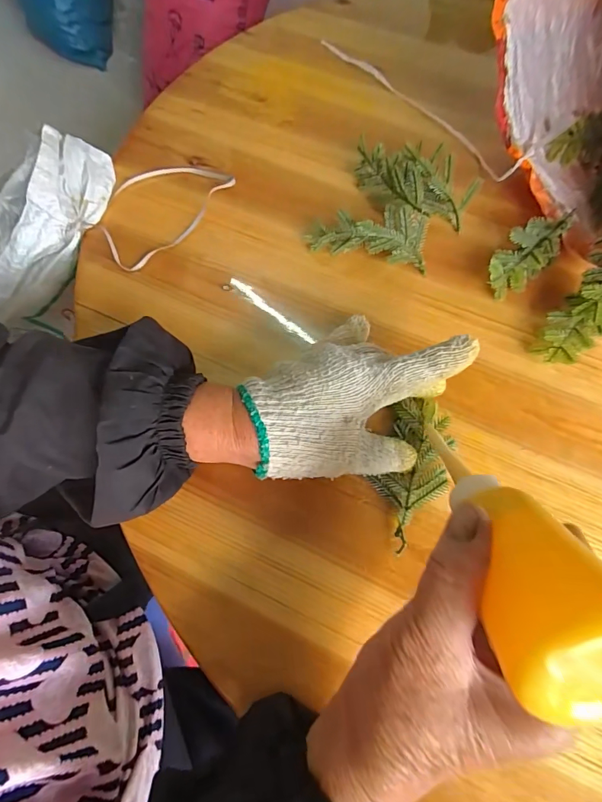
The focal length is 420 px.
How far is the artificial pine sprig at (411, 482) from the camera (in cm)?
31.2
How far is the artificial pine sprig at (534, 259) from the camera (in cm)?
40.3
